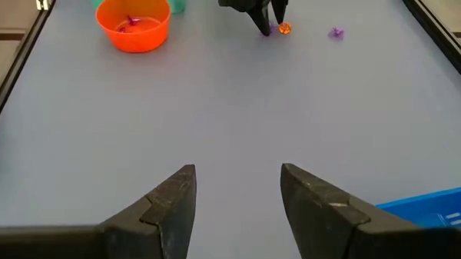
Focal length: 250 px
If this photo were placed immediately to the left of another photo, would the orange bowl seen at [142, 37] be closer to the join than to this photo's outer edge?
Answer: no
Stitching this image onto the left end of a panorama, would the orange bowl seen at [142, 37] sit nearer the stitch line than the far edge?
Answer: no
